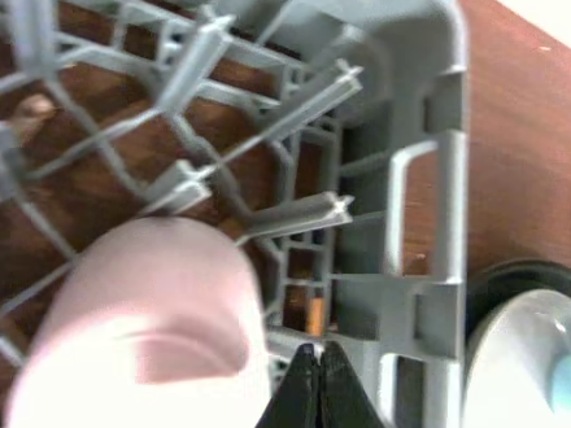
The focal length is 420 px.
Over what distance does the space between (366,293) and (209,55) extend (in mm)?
132

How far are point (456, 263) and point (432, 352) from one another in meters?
0.039

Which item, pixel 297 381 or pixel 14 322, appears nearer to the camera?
pixel 297 381

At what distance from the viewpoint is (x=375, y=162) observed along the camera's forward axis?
0.725 ft

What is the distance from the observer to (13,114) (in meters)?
0.194

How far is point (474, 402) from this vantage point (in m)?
0.289

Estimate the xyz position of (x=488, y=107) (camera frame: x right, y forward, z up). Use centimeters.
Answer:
(17.6, 35.0, 9.3)

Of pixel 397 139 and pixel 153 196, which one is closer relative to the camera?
pixel 153 196

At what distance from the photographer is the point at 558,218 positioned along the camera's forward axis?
0.376 m

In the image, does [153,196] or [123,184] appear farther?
[123,184]

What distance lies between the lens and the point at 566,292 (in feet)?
1.130

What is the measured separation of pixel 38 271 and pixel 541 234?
0.379 meters

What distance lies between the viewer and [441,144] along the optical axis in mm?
181

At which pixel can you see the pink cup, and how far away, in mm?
(153, 321), 103 mm

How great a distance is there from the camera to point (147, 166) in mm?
216

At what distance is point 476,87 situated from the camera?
34.6 centimetres

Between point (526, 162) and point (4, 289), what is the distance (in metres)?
0.388

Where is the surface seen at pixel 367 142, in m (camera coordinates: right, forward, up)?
(0.048, 0.238, 0.041)
